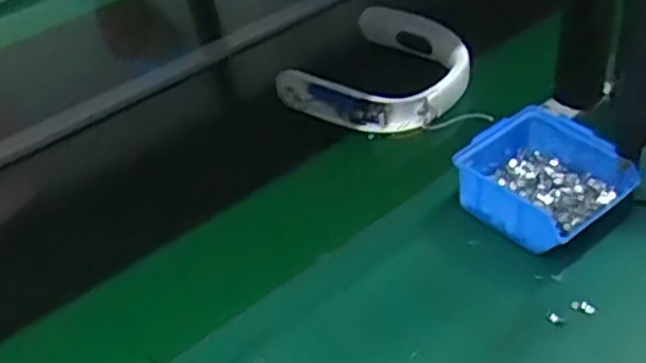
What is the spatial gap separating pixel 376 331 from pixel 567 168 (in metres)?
0.286

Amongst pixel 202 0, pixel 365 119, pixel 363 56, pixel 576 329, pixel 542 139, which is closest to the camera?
pixel 576 329

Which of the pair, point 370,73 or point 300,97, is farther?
point 370,73

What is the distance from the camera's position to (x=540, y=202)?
768mm

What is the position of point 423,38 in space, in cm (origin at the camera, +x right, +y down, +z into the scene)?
(14.0, -19.9, 101.5)

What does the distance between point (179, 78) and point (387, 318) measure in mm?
865

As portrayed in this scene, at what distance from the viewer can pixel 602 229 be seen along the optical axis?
28.59 inches

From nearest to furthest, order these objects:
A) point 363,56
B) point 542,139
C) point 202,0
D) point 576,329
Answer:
point 576,329
point 542,139
point 363,56
point 202,0

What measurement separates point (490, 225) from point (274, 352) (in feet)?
0.820

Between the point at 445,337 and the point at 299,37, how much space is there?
71.9cm

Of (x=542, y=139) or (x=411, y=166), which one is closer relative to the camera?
(x=542, y=139)

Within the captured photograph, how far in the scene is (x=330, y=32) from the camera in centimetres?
117.0

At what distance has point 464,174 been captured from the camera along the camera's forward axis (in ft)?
2.407

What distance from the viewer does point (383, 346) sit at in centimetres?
67.4

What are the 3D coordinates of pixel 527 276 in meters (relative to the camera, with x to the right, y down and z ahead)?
(0.197, 0.092, 0.701)

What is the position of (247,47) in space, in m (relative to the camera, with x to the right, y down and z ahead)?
(-0.140, -0.251, 1.372)

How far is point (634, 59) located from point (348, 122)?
341 mm

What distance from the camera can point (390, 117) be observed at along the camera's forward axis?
0.912m

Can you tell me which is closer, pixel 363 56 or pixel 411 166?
pixel 411 166

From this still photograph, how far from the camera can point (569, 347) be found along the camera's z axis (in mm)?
632

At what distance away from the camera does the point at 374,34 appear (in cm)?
108.4

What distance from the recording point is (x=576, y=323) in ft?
2.117

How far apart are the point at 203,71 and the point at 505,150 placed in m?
0.757
